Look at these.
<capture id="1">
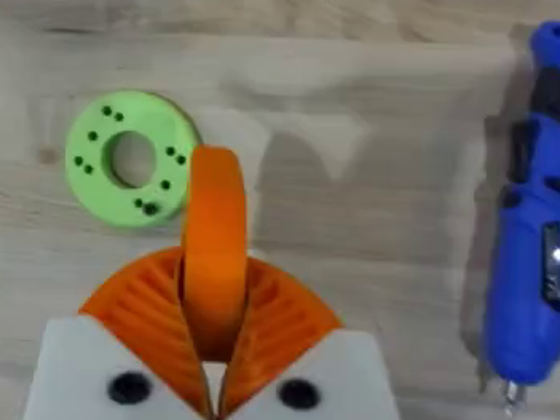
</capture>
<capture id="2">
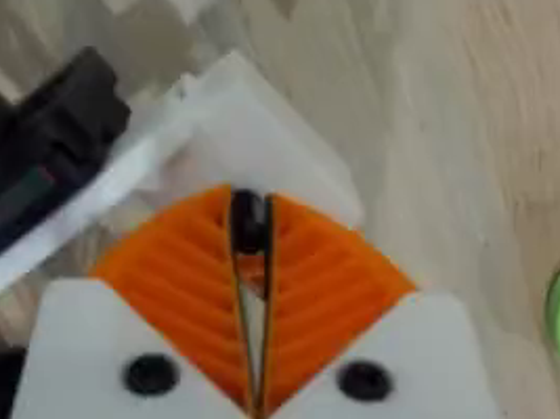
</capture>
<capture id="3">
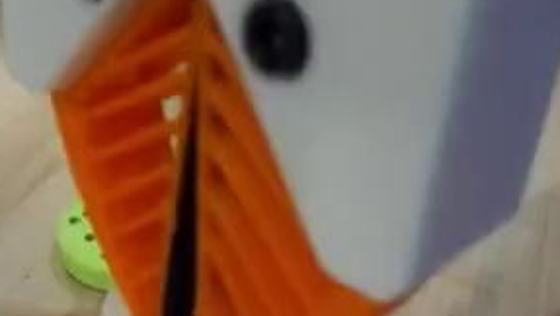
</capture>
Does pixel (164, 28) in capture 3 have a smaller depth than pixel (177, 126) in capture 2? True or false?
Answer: true
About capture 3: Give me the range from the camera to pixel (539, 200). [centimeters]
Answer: 47.5 cm
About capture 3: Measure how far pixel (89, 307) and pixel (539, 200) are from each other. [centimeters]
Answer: 29.8 cm
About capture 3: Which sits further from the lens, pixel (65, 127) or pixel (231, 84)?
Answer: pixel (65, 127)
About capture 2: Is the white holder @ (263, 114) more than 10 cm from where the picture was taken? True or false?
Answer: true
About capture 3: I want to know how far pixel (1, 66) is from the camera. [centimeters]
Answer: 60.4 cm
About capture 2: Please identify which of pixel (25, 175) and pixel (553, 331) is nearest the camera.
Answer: pixel (25, 175)
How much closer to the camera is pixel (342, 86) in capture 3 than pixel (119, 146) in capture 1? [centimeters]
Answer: 29.7 cm
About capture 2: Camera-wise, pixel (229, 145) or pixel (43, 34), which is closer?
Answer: pixel (229, 145)
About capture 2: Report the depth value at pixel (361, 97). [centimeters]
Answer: 37.1 cm
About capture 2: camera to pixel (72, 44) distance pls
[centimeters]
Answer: 35.5 cm
